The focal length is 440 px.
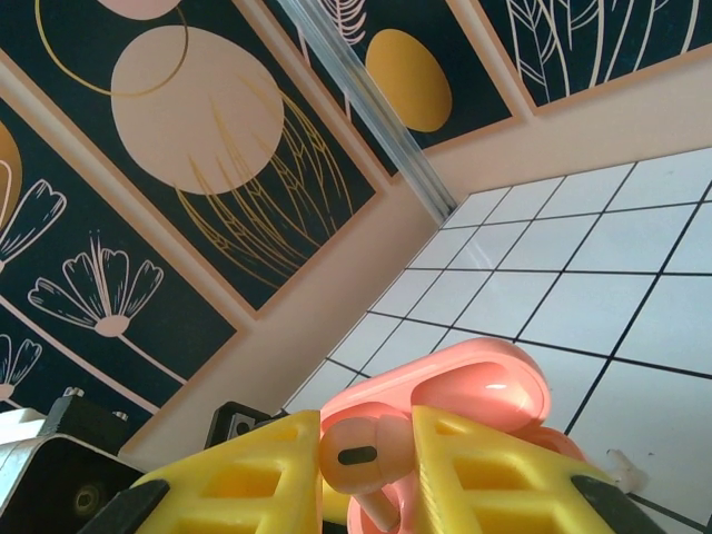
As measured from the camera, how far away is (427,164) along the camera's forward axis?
0.83 m

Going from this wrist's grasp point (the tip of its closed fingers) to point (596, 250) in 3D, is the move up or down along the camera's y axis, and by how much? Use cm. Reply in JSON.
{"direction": "up", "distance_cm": 5.7}

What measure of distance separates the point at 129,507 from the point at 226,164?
68.3 cm

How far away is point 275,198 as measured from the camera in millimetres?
725

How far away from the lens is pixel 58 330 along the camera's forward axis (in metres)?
0.58

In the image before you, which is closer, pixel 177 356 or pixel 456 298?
pixel 456 298

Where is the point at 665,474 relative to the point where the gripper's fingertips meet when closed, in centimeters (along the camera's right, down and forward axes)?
(19.2, 9.2, 17.9)

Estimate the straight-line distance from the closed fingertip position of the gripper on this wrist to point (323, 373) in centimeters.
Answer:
57.3

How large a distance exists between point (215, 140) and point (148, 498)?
689mm

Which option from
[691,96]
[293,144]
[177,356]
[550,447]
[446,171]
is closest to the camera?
[550,447]

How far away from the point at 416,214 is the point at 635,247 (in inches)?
18.07

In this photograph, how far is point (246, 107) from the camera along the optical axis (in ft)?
2.30

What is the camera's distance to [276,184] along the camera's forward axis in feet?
2.38

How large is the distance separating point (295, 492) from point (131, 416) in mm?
671

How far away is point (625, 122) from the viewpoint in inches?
20.66

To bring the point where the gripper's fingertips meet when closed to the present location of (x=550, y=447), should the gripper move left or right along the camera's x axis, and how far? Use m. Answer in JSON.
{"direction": "right", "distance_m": 0.037}

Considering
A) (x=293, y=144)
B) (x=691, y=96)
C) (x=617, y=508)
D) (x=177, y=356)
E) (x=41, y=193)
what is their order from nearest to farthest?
(x=617, y=508), (x=691, y=96), (x=41, y=193), (x=177, y=356), (x=293, y=144)

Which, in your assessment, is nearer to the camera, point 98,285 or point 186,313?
point 98,285

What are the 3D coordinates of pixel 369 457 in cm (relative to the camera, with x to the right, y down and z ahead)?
(0.3, 3.5, 8.2)

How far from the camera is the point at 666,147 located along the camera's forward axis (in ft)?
1.68

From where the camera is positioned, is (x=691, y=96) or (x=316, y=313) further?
(x=316, y=313)

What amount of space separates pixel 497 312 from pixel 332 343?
342 mm

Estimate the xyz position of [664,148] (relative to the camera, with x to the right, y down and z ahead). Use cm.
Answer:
(36.6, -14.6, 51.5)

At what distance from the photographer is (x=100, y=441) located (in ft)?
0.43

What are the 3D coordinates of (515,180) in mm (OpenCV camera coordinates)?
(261, -148, 715)

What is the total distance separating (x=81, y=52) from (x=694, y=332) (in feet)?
2.52

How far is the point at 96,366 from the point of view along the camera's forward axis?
60.6cm
